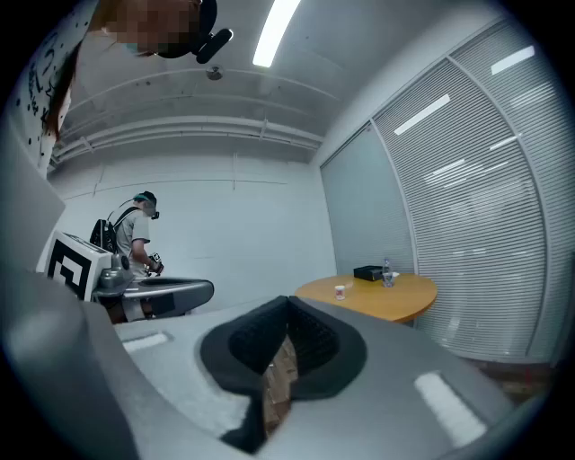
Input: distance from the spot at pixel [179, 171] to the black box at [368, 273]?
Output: 2.62 m
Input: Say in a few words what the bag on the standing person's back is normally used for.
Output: Carrying belongings or equipment
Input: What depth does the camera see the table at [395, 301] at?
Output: 0.52 m
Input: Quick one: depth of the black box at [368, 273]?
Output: 0.98 m
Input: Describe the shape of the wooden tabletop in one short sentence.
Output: The wooden tabletop has a rounded shape.
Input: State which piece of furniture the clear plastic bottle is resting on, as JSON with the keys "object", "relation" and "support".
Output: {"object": "clear plastic bottle", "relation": "on", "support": "table"}
